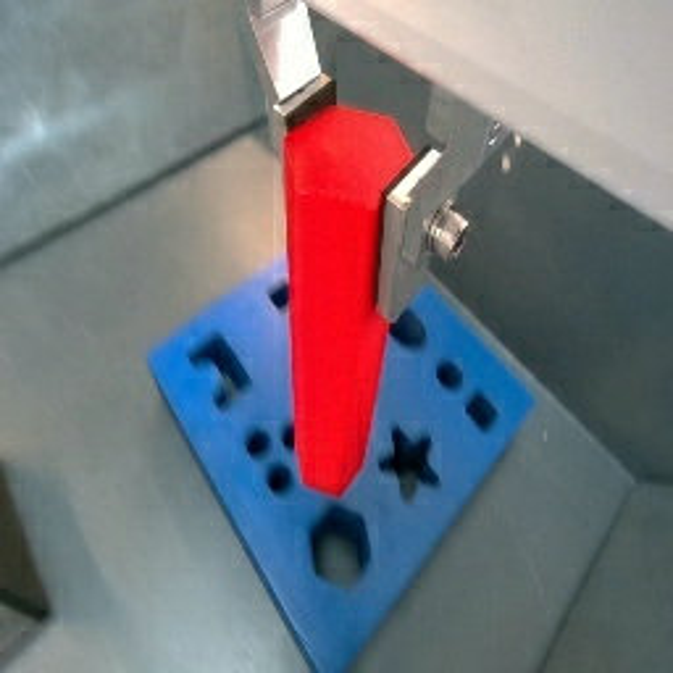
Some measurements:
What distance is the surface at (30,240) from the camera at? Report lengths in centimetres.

About 43.8cm.

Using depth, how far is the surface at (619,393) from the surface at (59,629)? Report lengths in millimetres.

About 456mm.

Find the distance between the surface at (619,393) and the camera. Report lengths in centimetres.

About 34.8cm.

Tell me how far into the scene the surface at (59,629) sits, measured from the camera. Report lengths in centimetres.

About 28.2cm.

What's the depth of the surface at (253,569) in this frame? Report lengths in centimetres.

About 30.7cm.

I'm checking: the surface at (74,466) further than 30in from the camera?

No.

